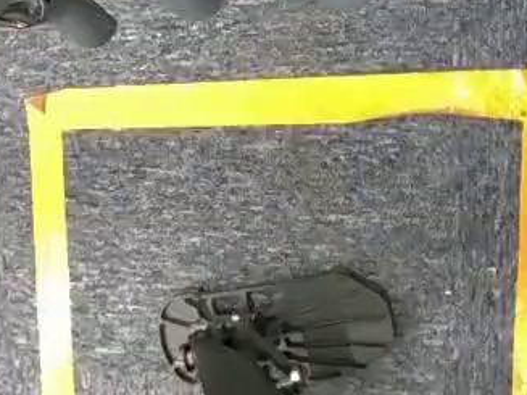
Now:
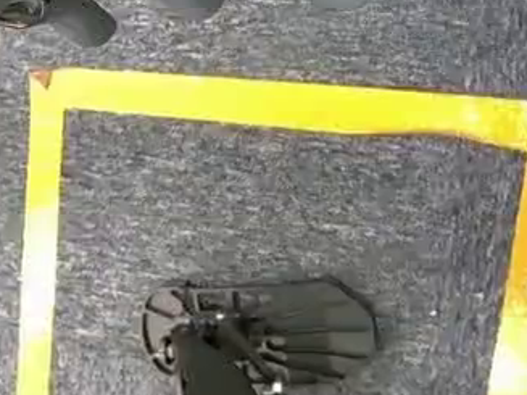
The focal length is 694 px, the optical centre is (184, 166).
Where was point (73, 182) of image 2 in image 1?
[78, 202]
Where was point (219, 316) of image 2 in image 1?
[235, 318]
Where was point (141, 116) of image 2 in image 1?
[137, 130]
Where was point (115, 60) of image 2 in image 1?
[106, 77]
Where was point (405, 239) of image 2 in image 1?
[411, 221]
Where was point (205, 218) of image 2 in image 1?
[211, 223]
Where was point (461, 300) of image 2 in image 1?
[475, 277]
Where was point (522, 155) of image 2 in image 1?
[518, 124]
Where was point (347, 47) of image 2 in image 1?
[332, 38]
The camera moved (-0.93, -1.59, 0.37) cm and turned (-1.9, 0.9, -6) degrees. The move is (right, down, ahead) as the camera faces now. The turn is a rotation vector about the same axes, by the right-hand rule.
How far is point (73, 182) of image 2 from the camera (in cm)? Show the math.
In image 1: (78, 202)
Lens distortion: small
Without the rotation = (78, 202) rotated by (1.9, -0.9, 6) degrees = (65, 167)
Shift in y = 167 - 182 = -15 px
Pixels from centre = 167 - 166 = 1 px
Depth = (focal length * move down - pixels from centre * move ahead) / shift = (694 * (-1.59) - 1 * 0.37) / (-15) = (-1103.46 - 0.37) / (-15) = -1103.83 / (-15) = 73.6 cm
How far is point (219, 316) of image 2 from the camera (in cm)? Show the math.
In image 1: (235, 318)
Lens distortion: small
Without the rotation = (235, 318) rotated by (1.9, -0.9, 6) degrees = (209, 298)
Shift in y = 298 - 316 = -18 px
Pixels from centre = 298 - 166 = 132 px
Depth = (focal length * move down - pixels from centre * move ahead) / shift = (694 * (-1.59) - 132 * 0.37) / (-18) = (-1103.46 - 48.84) / (-18) = -1152.3 / (-18) = 64.0 cm
